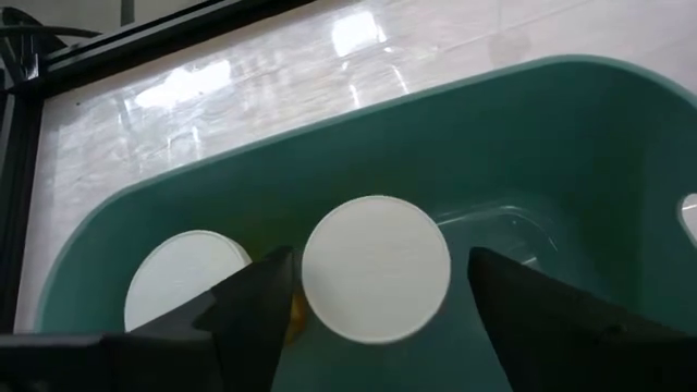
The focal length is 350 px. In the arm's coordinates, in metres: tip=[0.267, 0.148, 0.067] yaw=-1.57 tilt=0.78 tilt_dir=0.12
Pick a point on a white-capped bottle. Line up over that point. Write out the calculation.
White-capped bottle: at (375, 270)
Where the gripper would land: (384, 261)
Gap right in the picture: about -0.003 m
Gap up in the picture: about -0.003 m
Picture right, in the arm's axes = (cos(yaw), sin(yaw)) = (cos(-1.57), sin(-1.57)) = (0.001, -1.000)
Picture up, in the arm's axes = (-sin(yaw), cos(yaw)) = (1.000, 0.001)
Move = gap right * picture right + gap up * picture up = -0.003 * (0.001, -1.000) + (-0.003) * (1.000, 0.001) = (-0.003, 0.003) m
Target = tip + move = (0.267, 0.148) + (-0.003, 0.003) = (0.264, 0.151) m
Distance to move = sqrt((-0.003)^2 + 0.003^2) = 0.004 m
Lined up before moving (within 0.02 m)? 0.004 < 0.02, so yes
